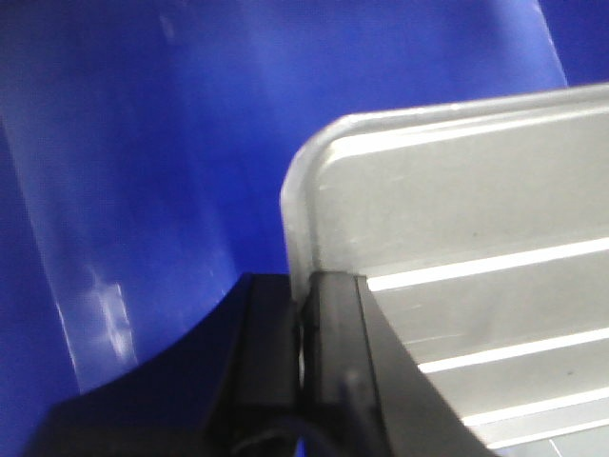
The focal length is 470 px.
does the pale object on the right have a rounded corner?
yes, it does
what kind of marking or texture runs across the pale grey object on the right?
straight parallel ridges
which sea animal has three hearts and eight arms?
an octopus
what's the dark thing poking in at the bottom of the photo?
probably the gripper's fingers
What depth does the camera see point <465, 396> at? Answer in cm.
about 15.3 centimetres
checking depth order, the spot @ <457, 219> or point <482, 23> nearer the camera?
the spot @ <457, 219>
